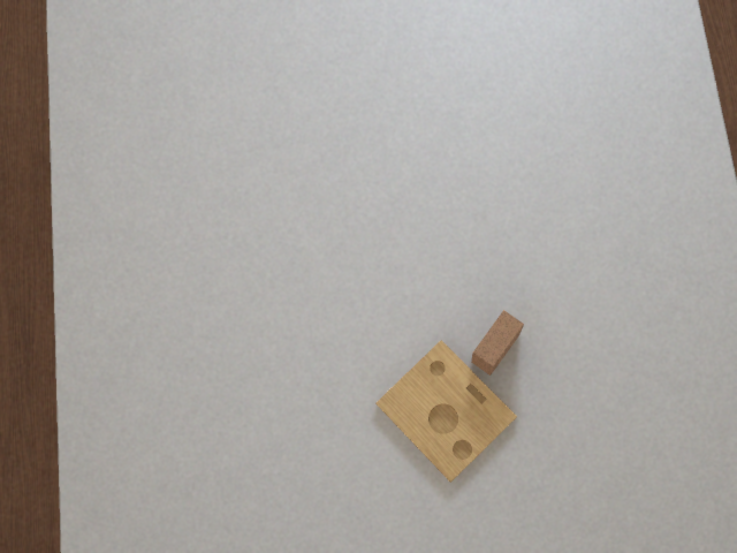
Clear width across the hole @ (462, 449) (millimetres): 20
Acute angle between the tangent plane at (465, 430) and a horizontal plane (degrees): 0
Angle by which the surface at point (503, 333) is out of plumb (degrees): 90
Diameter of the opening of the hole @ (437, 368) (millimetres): 16
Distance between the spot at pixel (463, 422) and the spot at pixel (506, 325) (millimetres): 115
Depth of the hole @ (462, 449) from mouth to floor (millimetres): 8
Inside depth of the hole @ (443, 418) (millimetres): 11
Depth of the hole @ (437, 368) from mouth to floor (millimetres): 7
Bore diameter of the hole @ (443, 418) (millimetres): 31
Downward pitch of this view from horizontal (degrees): 76
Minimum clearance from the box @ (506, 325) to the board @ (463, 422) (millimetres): 8
